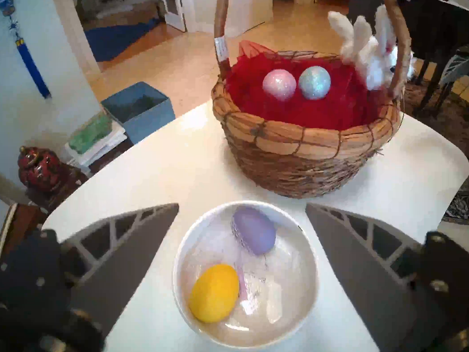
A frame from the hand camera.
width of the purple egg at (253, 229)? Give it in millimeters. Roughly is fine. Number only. 54
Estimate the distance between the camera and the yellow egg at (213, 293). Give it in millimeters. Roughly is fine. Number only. 178
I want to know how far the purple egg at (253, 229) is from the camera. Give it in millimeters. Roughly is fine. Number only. 217
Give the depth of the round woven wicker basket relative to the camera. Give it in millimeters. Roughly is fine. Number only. 208
